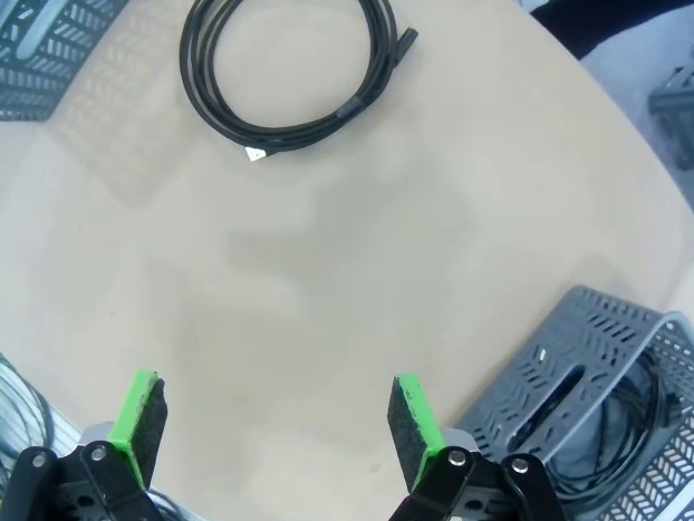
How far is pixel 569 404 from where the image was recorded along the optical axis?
0.23m

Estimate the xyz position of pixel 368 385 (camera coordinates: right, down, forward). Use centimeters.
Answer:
(1.9, 10.7, 33.9)

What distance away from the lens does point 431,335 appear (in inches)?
13.04

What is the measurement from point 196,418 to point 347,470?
0.15 metres

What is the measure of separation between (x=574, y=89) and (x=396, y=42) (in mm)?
161

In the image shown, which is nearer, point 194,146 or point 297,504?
point 194,146

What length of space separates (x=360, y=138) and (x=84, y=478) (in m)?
0.28

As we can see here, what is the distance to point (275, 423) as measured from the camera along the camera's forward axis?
34.5 centimetres

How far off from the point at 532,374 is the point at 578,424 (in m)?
0.09

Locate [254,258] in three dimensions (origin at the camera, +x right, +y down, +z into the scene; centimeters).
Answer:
(-7.3, -0.2, 31.9)

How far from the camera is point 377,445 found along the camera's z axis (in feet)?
1.15

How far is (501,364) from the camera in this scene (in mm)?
337

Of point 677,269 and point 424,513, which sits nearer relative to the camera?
point 424,513

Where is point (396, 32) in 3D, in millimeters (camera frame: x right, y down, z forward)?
(39, -182, 289)

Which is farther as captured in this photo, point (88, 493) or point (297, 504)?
point (297, 504)

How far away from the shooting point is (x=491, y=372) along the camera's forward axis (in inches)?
13.30

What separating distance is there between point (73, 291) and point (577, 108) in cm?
48.7

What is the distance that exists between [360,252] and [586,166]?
0.21 meters

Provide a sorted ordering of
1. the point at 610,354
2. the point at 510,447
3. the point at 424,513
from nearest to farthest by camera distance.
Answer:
the point at 424,513
the point at 610,354
the point at 510,447

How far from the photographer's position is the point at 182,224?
0.31 meters

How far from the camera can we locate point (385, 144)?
30.5cm

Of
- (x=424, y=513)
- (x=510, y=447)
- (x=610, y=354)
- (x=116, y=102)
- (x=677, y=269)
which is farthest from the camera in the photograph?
(x=677, y=269)

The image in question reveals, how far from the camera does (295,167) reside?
30.8 cm
